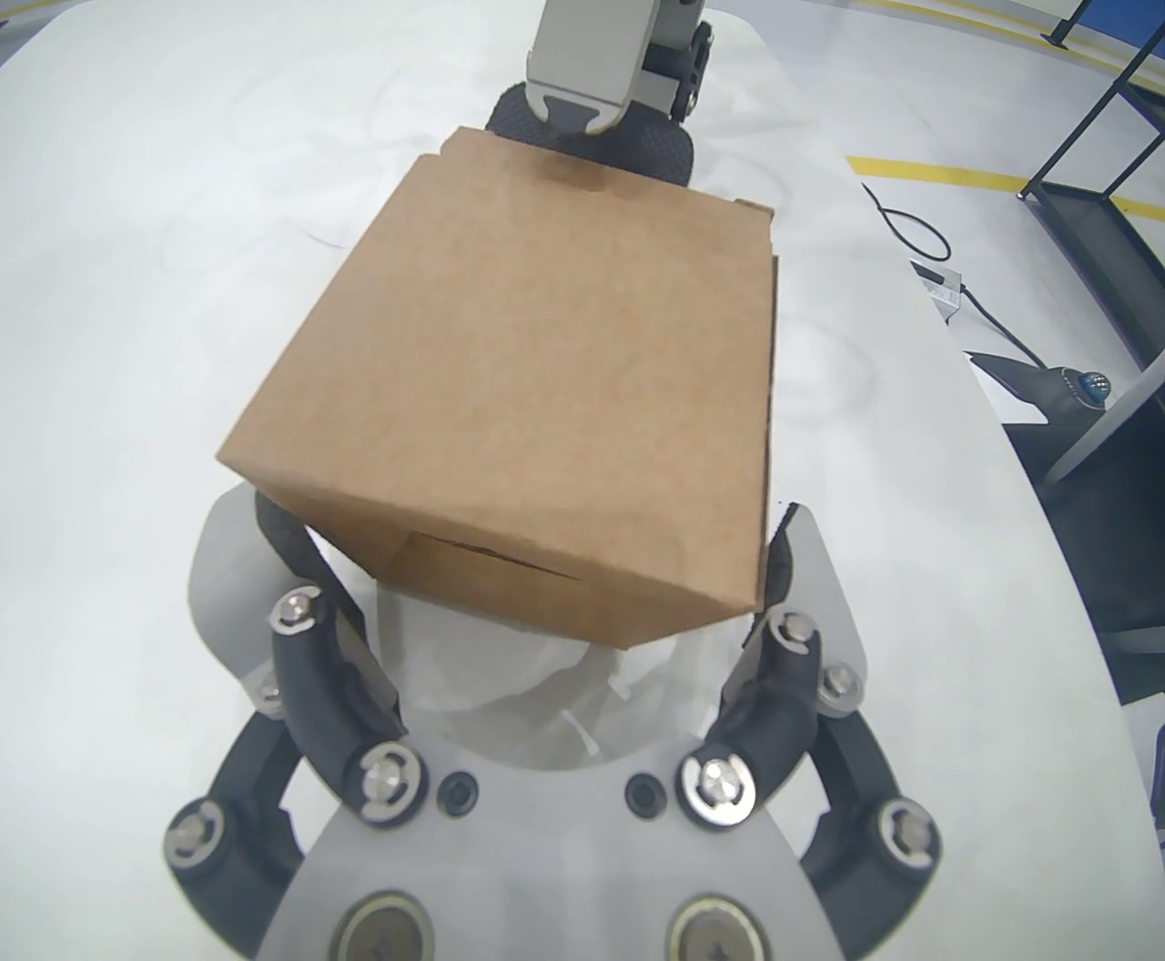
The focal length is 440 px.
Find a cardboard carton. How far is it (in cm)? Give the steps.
Pixel: (520, 405)
Edge pixels: (304, 323), (767, 450)
Apparent span = √((767 − 304)² + (450 − 323)²) = 480 px
Physical span ≈ 9.1 cm
Depth = focal length × physical span / apparent span = 440 × 9.1 / 480 = 8.3 cm
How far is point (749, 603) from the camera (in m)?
0.07
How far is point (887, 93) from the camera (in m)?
1.59
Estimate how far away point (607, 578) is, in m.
0.07
